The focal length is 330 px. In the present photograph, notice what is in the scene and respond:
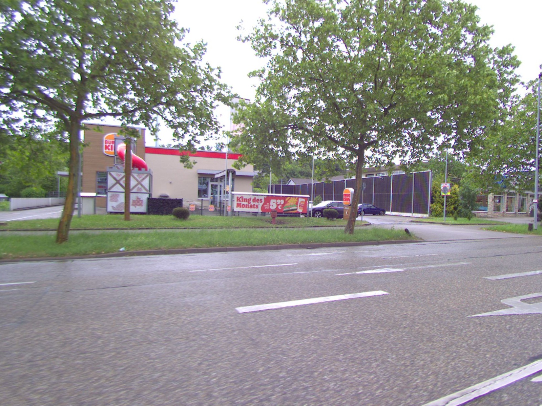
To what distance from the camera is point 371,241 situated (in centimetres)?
1455

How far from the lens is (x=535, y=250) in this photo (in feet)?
37.9

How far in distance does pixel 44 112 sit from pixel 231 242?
919 centimetres

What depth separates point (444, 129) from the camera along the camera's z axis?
46.3 ft

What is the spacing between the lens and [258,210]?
2174 cm

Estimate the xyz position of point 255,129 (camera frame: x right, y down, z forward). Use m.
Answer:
(-0.66, -3.06, 14.54)

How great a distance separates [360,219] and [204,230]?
13.0 metres

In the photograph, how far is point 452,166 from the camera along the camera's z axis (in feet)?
134

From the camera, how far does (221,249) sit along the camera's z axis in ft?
38.7

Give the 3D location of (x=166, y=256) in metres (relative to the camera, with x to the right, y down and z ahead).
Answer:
(-3.00, 1.49, 9.77)

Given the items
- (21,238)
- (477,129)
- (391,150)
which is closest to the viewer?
(21,238)

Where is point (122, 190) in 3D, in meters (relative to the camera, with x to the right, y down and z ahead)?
(-9.19, -0.73, 21.16)

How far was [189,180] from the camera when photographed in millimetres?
30069

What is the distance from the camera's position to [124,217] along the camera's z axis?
57.8 feet

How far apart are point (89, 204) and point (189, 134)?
1163cm

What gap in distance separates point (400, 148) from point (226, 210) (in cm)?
1187

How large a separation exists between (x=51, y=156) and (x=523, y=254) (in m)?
18.8

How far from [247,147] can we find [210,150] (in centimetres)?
1446

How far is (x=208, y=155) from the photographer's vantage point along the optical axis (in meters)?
30.5

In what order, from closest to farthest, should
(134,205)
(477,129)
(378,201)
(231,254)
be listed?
(231,254)
(477,129)
(134,205)
(378,201)

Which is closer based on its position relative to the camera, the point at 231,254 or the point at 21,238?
the point at 231,254

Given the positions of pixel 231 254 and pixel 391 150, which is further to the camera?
pixel 391 150

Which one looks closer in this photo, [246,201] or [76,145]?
[76,145]
